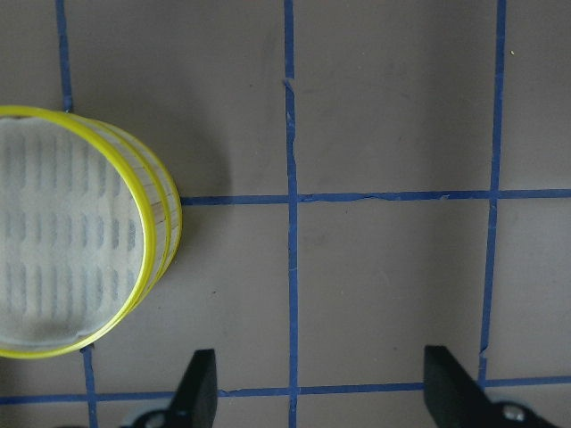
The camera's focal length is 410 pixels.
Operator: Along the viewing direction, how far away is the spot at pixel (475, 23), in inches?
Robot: 17.9 in.
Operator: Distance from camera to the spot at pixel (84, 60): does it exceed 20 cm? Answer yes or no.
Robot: Yes.
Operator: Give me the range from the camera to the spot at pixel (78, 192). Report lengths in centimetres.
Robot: 37.1 cm.
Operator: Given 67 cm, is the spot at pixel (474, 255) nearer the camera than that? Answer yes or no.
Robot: Yes.
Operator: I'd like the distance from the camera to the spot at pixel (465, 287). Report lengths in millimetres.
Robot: 497 mm.
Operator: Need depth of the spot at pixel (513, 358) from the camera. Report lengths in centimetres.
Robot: 51.3 cm.
